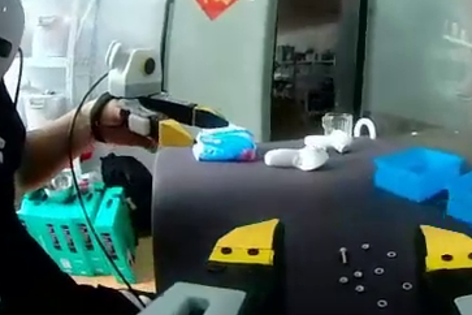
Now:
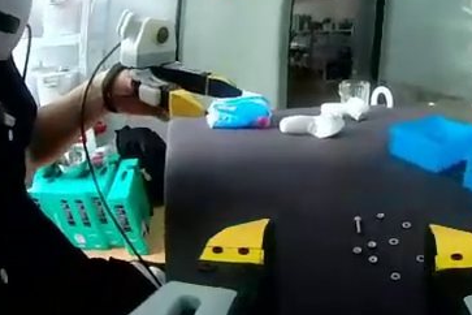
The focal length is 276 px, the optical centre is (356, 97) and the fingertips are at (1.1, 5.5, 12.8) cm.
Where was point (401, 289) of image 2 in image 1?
[389, 311]
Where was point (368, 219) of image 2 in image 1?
[353, 250]
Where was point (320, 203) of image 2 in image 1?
[306, 235]
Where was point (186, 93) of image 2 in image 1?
[175, 122]
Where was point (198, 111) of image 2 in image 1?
[186, 140]
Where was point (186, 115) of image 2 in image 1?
[174, 144]
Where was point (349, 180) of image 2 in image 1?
[333, 212]
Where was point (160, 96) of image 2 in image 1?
[149, 126]
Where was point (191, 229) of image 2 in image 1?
[179, 260]
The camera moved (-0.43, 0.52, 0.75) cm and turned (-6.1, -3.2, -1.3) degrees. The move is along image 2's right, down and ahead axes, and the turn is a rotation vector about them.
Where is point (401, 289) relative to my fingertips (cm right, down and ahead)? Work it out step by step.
Same point in image 1: (389, 311)
Lens distortion: too large to triangulate
Estimated depth ≈ 18.9 cm
Right of the camera ≈ 3.8 cm
Down from the camera ≈ 16.2 cm
Offset = (right, down, depth) - fingertips = (3.8, 16.2, 18.9) - (1.1, 5.5, 12.8) = (2.7, 10.7, 6.1) cm
Between the fingers? no
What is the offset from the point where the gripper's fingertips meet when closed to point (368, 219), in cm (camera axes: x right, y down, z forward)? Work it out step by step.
Same point in image 1: (353, 250)
Lens distortion: too large to triangulate
Estimated depth ≈ 29.4 cm
Right of the camera ≈ 1.4 cm
Down from the camera ≈ 14.0 cm
Offset = (right, down, depth) - fingertips = (1.4, 14.0, 29.4) - (1.1, 5.5, 12.8) = (0.3, 8.5, 16.6) cm
Between the fingers? no
